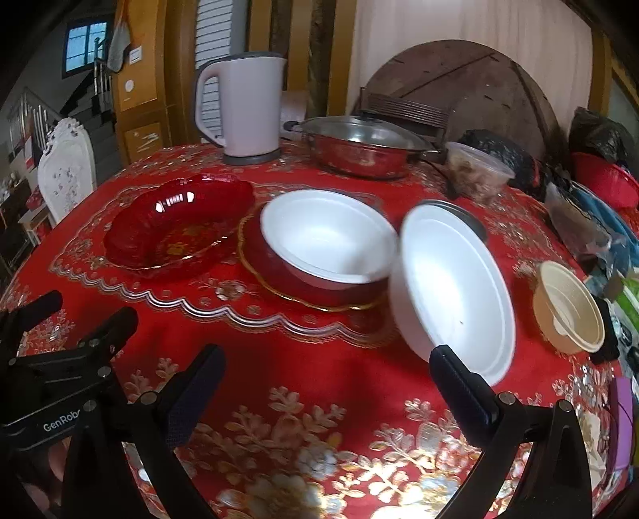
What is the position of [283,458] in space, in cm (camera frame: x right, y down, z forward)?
(-2.8, 12.2, 12.9)

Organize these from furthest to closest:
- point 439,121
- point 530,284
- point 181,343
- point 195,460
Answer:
point 439,121, point 530,284, point 181,343, point 195,460

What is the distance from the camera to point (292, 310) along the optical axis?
219 millimetres

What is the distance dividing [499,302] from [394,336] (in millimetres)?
112

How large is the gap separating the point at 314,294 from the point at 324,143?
29.5cm

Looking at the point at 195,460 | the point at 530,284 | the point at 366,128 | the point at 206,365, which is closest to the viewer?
the point at 206,365

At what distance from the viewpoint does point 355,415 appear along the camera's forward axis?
0.155m

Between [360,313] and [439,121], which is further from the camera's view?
[439,121]

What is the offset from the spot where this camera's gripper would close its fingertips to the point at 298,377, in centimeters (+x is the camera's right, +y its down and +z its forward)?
(-2.2, 4.1, 4.5)

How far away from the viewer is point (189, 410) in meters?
0.068

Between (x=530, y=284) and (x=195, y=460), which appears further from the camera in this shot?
(x=530, y=284)

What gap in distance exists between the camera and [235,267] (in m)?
0.250

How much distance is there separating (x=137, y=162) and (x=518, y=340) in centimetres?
95.6

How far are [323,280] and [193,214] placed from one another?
23.7 centimetres

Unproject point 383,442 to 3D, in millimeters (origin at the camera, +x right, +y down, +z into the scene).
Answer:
(40, 118, 140)

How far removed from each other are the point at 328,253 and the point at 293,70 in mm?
941

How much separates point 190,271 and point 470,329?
0.284m

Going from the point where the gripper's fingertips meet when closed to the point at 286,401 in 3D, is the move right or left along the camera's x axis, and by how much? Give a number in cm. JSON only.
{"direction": "left", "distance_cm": 3.0}

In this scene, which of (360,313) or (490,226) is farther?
(490,226)

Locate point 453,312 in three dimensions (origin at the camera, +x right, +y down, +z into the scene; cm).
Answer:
(12.7, 3.7, 21.9)

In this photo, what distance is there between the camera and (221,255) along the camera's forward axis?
23.8 centimetres

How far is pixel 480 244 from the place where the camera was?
208mm

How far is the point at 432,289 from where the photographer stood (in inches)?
8.25

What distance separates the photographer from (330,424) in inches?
5.92

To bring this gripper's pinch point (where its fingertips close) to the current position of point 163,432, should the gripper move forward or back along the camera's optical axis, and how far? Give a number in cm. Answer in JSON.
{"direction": "back", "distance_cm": 7.7}

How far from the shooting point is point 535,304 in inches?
8.89

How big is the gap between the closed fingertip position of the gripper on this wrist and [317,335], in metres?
0.075
